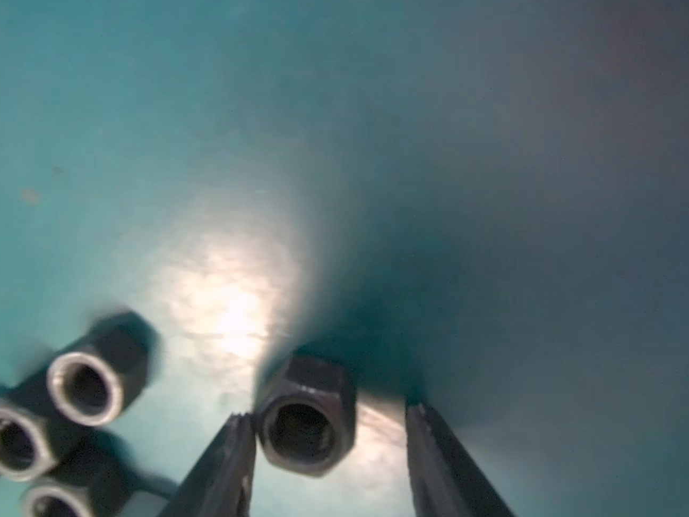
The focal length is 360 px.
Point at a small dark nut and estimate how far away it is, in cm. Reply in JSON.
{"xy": [77, 498], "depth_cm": 10.1}
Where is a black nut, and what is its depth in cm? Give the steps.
Location: (307, 400)
Opposite edges: (258, 403), (355, 427)
Apparent span = √((355 − 258)² + (427 − 403)²) = 100 px
Physical span ≈ 2.3 cm
Distance from the camera = focal length × physical span / apparent span = 360 × 2.3 / 100 = 8.3 cm
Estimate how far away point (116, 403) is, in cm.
9.4
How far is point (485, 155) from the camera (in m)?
0.079
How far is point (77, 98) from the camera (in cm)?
8.8
